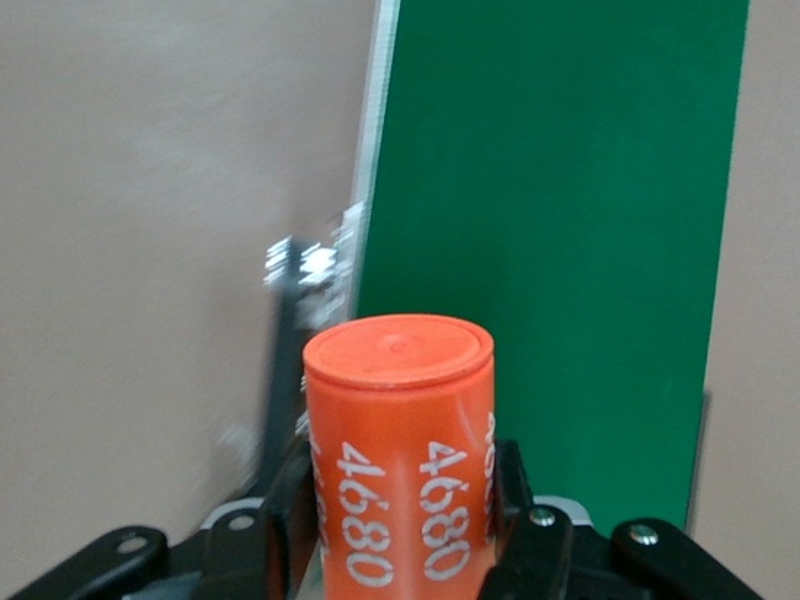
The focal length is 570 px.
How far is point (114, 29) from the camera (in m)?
0.23
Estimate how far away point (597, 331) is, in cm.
21.8
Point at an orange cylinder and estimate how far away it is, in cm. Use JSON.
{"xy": [399, 382], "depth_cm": 11.9}
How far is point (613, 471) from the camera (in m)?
0.22
